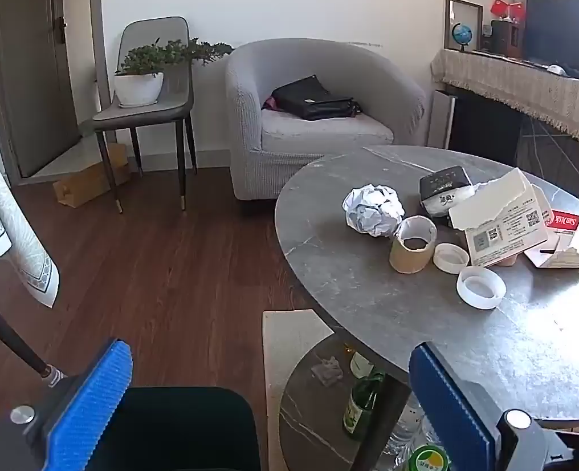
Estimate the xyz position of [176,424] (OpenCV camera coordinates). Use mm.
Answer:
(-172, 293, 466)

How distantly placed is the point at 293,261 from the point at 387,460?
0.416 metres

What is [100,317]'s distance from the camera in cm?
88.5

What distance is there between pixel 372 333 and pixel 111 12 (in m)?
1.874

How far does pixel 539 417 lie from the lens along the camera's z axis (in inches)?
5.72

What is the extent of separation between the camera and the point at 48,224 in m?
1.334

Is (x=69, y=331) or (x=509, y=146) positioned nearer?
(x=69, y=331)

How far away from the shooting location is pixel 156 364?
0.768 meters

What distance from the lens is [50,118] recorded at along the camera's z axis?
203.1cm

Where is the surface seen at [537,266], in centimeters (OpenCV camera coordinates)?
(22.6, 2.6, 25.9)

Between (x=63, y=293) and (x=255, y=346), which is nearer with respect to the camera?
(x=255, y=346)

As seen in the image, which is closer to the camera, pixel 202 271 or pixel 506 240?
pixel 506 240

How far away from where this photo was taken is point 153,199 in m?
1.509

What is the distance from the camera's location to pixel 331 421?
0.531 meters

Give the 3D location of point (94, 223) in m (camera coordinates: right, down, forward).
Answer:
(-0.829, -0.054, 1.330)

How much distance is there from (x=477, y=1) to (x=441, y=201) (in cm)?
188.6

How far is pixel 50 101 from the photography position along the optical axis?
6.555ft

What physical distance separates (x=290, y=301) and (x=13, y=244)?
0.724m

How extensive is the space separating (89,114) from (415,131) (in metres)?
2.598

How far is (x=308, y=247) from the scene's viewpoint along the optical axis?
0.291 metres

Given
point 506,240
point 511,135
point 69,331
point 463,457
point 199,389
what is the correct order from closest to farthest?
point 463,457 → point 506,240 → point 199,389 → point 69,331 → point 511,135

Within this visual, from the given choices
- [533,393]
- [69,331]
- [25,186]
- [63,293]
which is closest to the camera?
[533,393]

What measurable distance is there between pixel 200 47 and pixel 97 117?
531 mm
